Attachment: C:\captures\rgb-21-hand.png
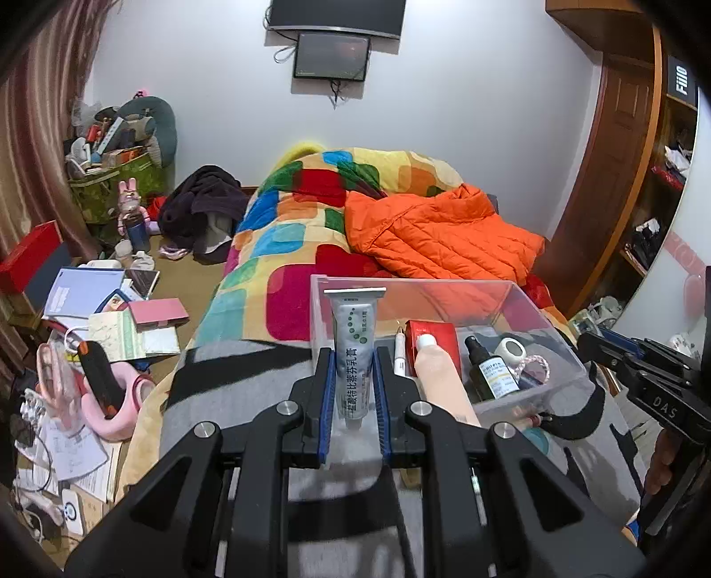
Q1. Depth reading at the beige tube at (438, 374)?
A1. 19.6 cm.

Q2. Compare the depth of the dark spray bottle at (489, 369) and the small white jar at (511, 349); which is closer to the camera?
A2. Should be the dark spray bottle.

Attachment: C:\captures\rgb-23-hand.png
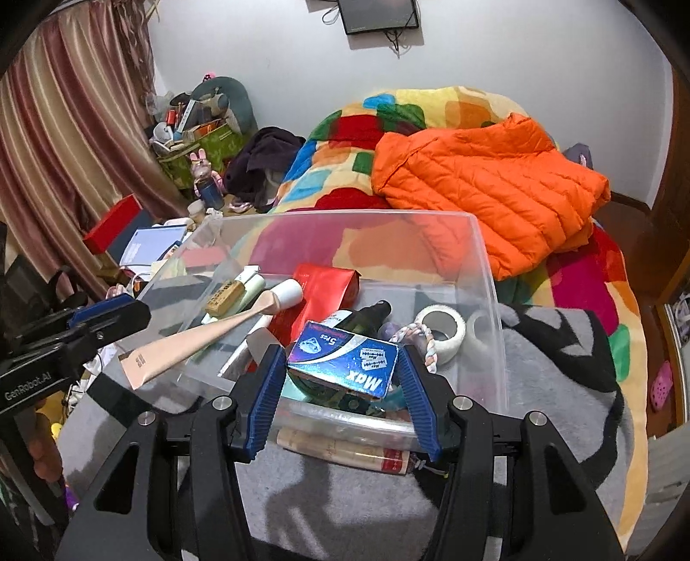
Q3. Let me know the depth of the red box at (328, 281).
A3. The red box at (328, 281) sits about 21.7 cm away.

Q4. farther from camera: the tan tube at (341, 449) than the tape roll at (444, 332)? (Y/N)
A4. N

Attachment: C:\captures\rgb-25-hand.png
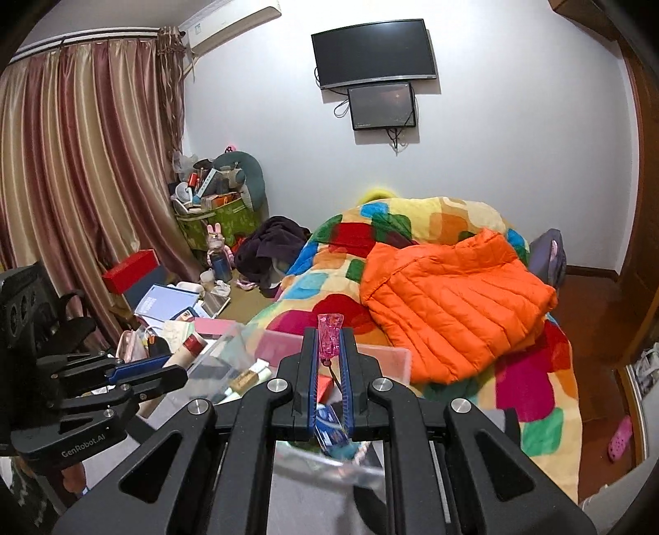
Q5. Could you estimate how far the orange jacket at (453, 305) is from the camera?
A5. Depth: 46.1 cm.

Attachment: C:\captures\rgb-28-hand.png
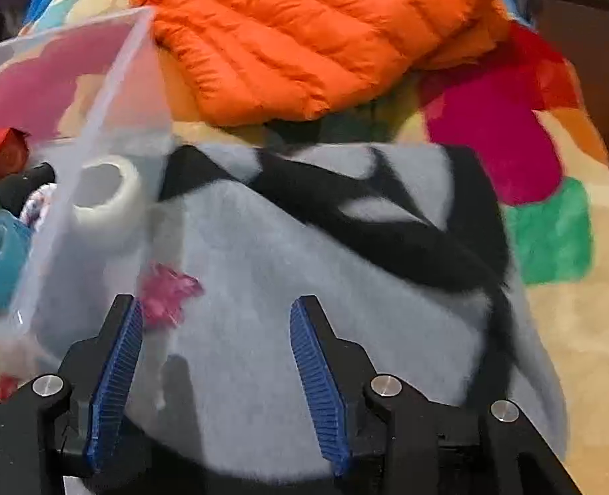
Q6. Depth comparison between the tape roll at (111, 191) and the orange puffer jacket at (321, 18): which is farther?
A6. It would be the orange puffer jacket.

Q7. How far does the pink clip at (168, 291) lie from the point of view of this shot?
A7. It's roughly 15.7 cm from the lens.

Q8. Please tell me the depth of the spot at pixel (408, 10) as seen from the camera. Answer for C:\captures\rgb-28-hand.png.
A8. Roughly 30.5 cm.

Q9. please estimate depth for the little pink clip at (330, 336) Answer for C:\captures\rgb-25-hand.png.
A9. Its depth is about 11.7 cm.

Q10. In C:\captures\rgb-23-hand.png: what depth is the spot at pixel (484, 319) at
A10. I'd say 12.9 cm.

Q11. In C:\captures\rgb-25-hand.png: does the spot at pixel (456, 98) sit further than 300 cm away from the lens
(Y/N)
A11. N

